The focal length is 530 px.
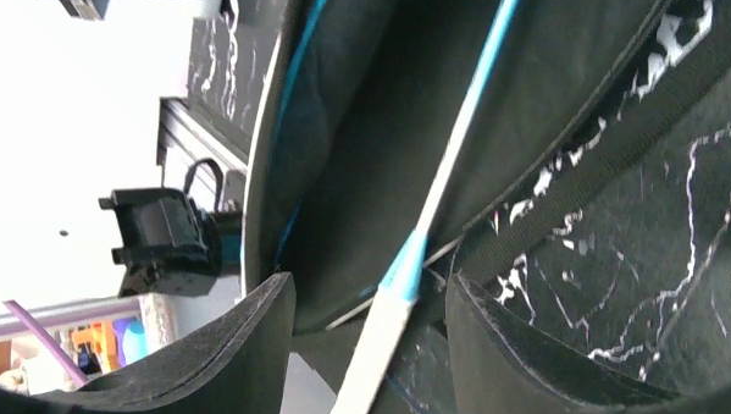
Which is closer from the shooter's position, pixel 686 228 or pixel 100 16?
pixel 100 16

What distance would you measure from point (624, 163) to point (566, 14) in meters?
0.074

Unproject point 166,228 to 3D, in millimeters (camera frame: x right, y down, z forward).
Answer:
(-157, 18, 420)

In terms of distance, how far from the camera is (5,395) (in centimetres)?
3.9

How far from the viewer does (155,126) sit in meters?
0.723

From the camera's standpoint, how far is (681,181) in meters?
0.224

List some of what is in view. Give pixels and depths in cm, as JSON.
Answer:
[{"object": "handle", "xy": [375, 359], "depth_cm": 36.5}]

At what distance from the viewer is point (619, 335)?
0.820 ft

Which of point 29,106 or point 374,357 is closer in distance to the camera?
point 374,357

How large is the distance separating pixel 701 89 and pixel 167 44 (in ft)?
2.077

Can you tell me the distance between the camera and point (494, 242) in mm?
305

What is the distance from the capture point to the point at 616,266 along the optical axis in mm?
249

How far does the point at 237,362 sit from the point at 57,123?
0.674 m

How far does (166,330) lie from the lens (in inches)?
29.13

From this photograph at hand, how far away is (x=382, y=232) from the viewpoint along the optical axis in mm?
347

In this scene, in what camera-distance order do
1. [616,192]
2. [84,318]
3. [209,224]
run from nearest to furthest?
1. [616,192]
2. [209,224]
3. [84,318]

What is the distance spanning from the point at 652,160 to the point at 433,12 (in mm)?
151

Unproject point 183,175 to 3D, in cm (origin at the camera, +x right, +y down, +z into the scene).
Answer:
(-23.7, -4.1, 69.4)
